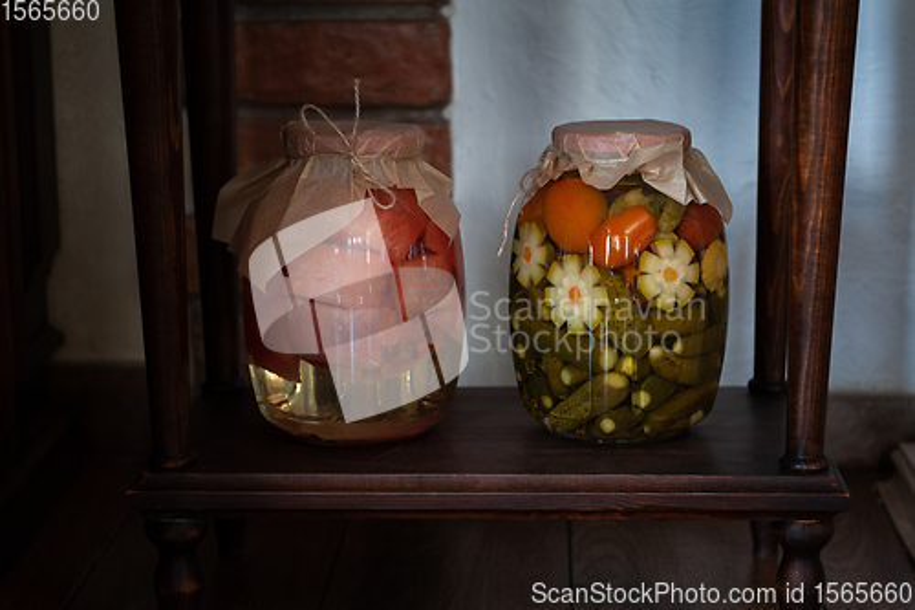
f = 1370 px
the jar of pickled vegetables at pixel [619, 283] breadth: 16.2 cm
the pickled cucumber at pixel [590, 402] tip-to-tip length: 6.7 cm
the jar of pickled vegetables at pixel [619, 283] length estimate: 23.9 cm
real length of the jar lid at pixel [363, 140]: 10.5 cm
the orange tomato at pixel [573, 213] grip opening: 4.6 cm
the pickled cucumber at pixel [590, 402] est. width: 2.2 cm
